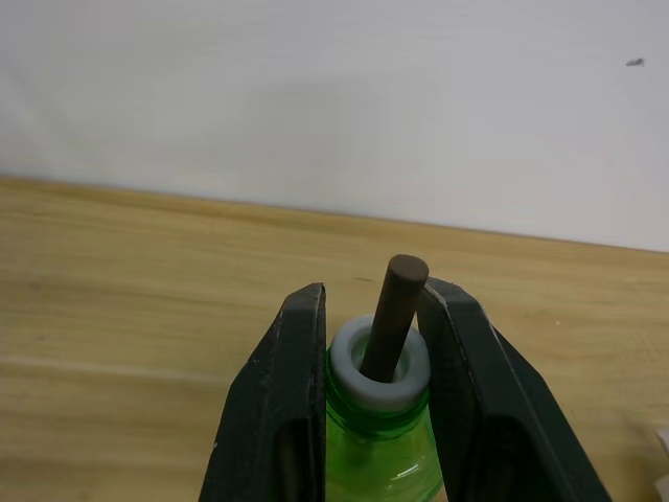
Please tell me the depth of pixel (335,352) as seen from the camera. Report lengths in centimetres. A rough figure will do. 9 cm.
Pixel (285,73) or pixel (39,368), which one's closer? It's pixel (39,368).
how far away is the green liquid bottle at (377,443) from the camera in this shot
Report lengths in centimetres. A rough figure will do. Around 9 cm.
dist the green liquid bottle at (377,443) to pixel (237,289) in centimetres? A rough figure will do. That's roughly 16 cm.
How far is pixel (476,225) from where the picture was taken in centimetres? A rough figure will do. 34 cm or so.
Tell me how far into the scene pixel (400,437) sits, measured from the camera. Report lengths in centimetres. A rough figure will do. It's about 9 cm away.
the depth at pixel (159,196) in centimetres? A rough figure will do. It's roughly 27 cm from the lens.
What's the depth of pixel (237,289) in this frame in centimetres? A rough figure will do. That's 23 cm.
